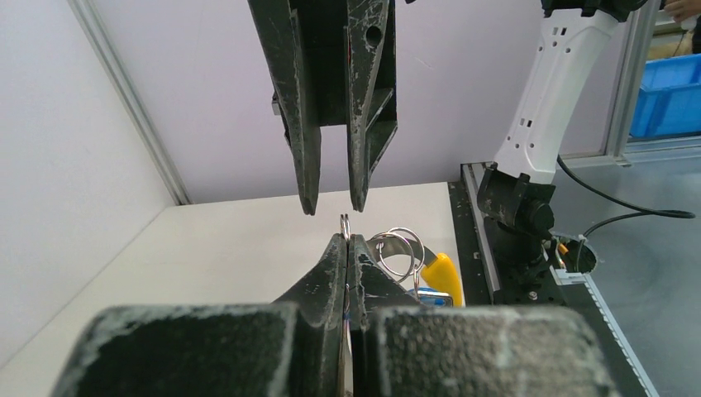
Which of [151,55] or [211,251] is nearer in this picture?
[211,251]

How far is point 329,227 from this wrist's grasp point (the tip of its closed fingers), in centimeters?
55.3

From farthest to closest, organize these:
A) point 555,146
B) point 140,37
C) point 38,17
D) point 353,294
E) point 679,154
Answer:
point 140,37
point 679,154
point 38,17
point 555,146
point 353,294

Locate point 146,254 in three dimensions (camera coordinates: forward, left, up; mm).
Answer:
(745, 435, -111)

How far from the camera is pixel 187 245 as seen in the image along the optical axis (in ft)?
2.44

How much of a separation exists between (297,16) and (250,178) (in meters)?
0.77

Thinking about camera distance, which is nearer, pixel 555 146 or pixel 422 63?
pixel 555 146

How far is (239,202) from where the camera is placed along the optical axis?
862 millimetres

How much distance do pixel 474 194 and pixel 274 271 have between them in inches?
16.03

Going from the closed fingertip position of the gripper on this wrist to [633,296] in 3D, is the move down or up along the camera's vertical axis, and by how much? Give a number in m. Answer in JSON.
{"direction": "down", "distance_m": 0.102}

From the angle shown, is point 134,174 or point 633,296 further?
point 134,174

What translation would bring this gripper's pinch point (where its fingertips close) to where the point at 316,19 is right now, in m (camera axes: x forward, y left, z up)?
(0.032, 0.017, 0.110)

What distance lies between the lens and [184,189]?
0.94 metres

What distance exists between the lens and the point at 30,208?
0.60 m

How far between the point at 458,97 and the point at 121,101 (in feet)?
2.43

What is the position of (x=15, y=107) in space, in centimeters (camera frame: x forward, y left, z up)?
(59.2, 56.6, 15.6)

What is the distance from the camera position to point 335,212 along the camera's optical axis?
73.9 centimetres

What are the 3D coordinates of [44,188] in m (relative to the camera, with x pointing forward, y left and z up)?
(0.627, 0.550, 0.022)

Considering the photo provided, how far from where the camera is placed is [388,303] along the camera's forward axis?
0.08 m

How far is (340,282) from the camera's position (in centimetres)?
9.4

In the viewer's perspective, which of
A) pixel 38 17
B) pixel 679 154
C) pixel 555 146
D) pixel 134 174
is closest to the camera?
pixel 555 146

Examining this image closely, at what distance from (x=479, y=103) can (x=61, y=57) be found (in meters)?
0.82

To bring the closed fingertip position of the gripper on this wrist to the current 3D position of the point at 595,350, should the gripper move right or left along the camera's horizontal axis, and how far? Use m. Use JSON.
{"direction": "right", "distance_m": 0.024}

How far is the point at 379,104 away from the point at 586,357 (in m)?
0.18

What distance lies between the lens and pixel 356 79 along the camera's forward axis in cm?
16.6

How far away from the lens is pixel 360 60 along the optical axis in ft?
0.54

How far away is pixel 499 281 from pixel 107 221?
76.7 centimetres
